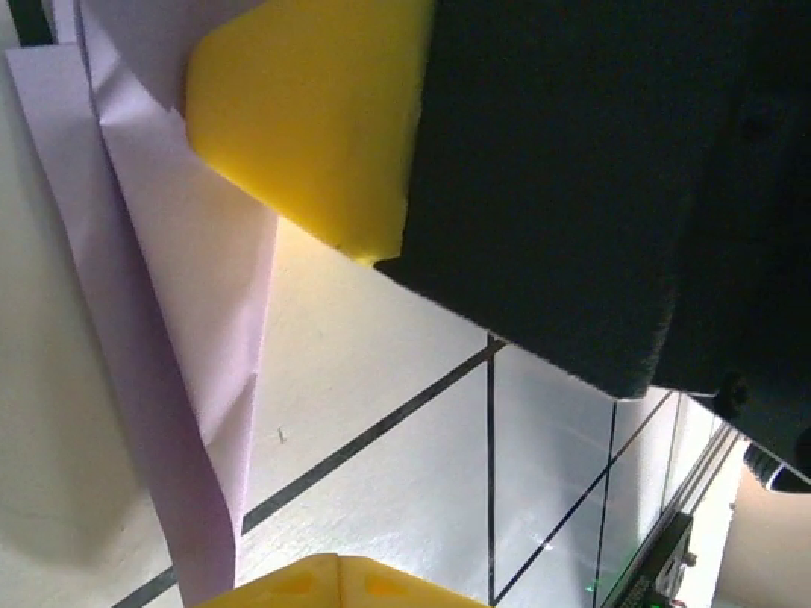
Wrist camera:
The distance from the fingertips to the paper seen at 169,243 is 5.8 cm.
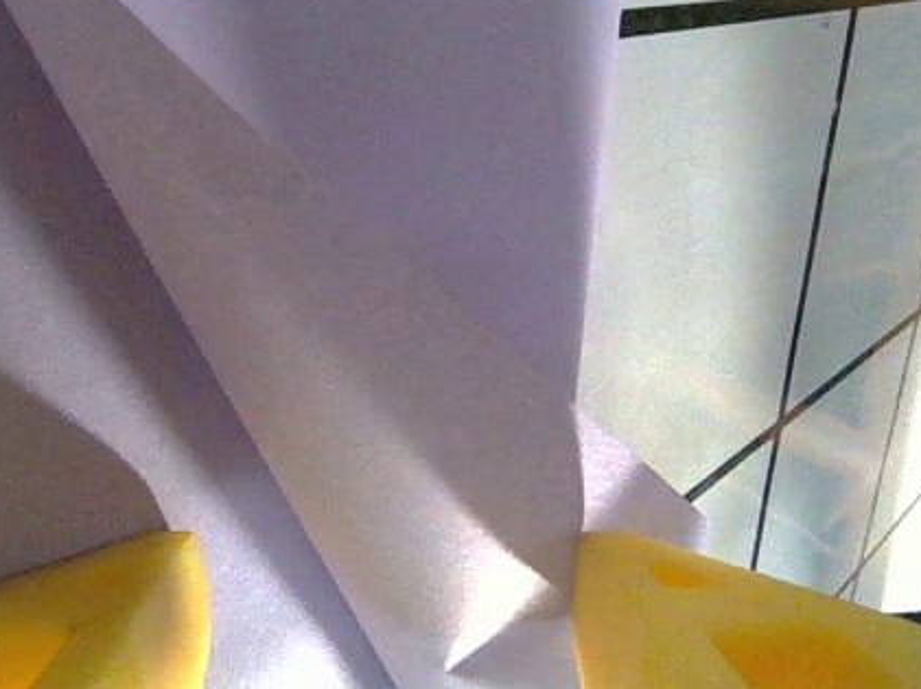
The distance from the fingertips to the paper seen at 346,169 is 4.4 cm.
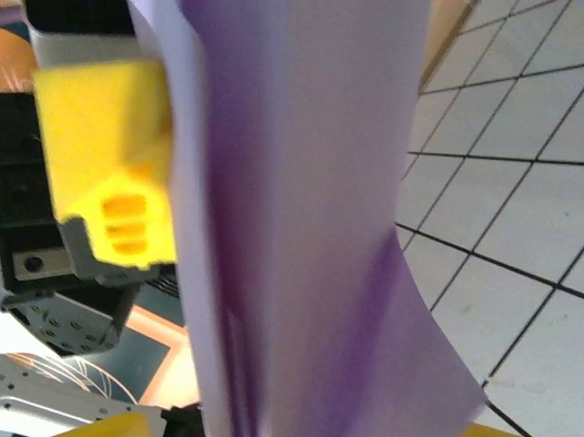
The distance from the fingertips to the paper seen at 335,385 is 2.0 cm.
